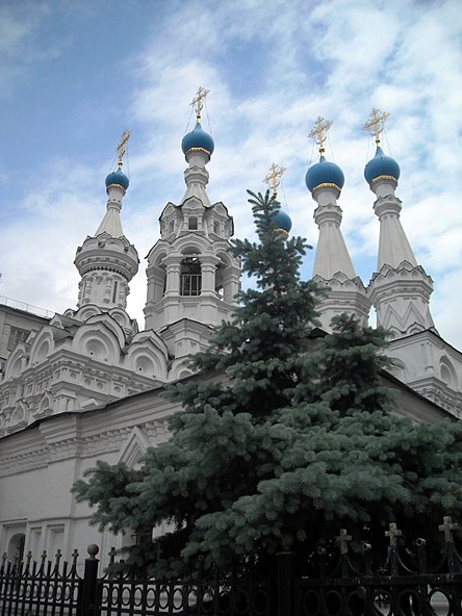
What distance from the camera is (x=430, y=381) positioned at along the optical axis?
18266 millimetres

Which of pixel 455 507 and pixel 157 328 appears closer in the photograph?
pixel 455 507

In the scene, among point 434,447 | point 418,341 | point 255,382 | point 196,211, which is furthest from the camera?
point 196,211

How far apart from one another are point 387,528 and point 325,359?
198cm

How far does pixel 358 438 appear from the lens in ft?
15.6

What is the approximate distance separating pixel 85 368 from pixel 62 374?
0.75 metres

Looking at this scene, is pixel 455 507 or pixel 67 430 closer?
pixel 455 507

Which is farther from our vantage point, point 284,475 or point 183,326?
point 183,326

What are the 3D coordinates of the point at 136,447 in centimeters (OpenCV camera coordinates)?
(-171, 254, 1055)

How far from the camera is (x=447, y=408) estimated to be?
18.8 metres

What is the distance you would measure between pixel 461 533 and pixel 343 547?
1.66 metres

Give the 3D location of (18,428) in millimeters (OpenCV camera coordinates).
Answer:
(-7528, 4251, 20563)

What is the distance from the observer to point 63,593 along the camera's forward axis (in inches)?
193

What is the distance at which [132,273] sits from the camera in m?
27.8

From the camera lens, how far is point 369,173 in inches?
1010

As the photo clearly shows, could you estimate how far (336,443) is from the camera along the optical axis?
4.50 m

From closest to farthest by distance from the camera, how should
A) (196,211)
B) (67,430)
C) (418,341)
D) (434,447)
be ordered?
(434,447)
(67,430)
(418,341)
(196,211)

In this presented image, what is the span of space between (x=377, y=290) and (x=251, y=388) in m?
17.6

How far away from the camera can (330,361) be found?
20.7 feet

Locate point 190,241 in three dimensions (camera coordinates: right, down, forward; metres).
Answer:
(-1.59, -2.63, 23.12)

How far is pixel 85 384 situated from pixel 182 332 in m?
4.14

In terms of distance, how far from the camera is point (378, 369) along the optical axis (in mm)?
6273

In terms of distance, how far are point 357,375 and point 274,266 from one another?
148 centimetres
